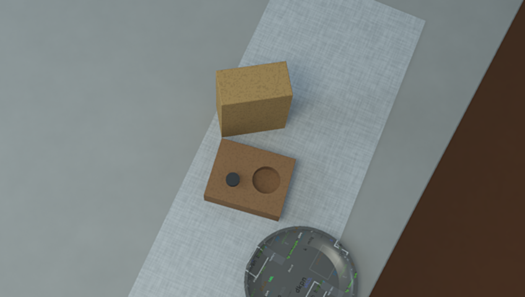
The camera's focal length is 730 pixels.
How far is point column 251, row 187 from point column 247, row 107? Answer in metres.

approx. 0.109 metres

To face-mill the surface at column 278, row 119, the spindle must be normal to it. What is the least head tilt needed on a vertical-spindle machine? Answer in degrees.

approx. 90°

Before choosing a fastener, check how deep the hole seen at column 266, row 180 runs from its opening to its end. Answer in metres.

approx. 0.014 metres

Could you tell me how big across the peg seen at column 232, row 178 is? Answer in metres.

approx. 0.018 metres

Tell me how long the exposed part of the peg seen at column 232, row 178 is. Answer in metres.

approx. 0.006 metres

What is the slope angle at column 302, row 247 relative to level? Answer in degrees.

approx. 2°

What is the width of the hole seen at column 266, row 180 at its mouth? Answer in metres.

approx. 0.036 metres

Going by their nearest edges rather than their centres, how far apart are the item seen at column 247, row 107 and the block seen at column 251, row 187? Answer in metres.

approx. 0.010 metres

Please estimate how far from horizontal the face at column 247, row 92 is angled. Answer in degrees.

approx. 0°

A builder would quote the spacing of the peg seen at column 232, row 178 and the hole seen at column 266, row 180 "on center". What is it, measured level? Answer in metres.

approx. 0.043 metres

